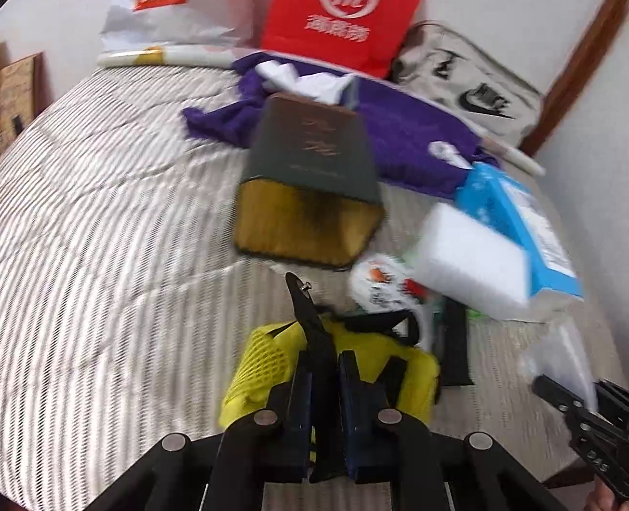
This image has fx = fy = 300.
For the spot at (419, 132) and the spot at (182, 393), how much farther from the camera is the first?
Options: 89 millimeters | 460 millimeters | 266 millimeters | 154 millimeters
266 millimeters

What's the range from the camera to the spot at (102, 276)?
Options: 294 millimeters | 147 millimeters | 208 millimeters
147 millimeters

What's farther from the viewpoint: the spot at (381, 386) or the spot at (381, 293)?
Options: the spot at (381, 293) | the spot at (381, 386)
the spot at (381, 293)

